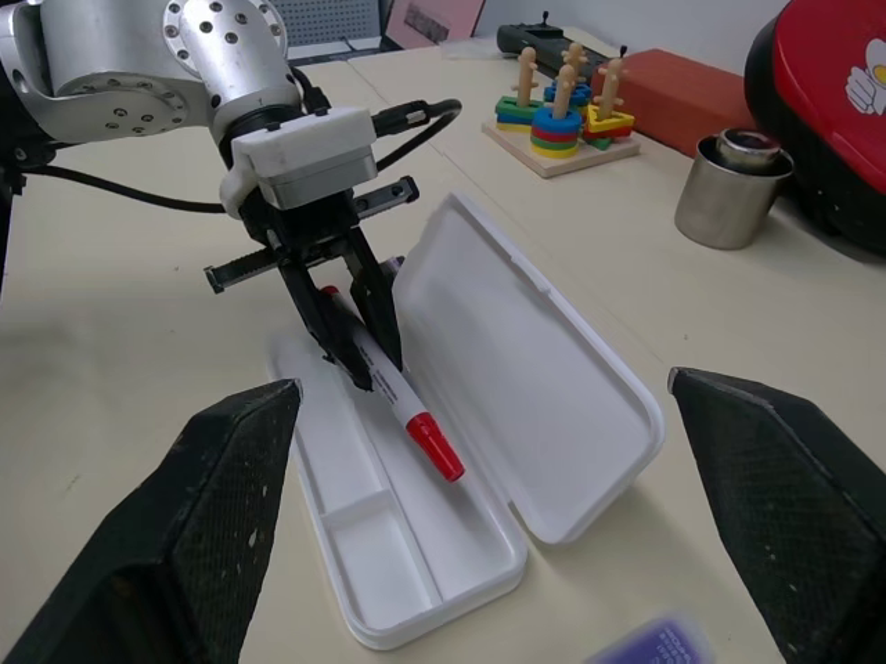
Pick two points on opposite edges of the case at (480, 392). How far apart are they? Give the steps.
Physical size ≈ 16.2 cm
Edge pixels: (315, 528), (577, 314)
Size in the image = √((577 − 315)² + (528 − 314)²) = 338 px
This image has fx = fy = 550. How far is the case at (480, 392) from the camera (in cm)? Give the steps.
Distance from the camera = focal length × physical size / size in the image = 550 × 16.2 / 338 = 26.4 cm
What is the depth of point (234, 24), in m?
0.248
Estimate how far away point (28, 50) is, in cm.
24.1
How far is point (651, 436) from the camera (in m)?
0.220
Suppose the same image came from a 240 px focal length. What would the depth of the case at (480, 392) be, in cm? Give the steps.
Distance from the camera = focal length × physical size / size in the image = 240 × 16.2 / 338 = 11.5 cm
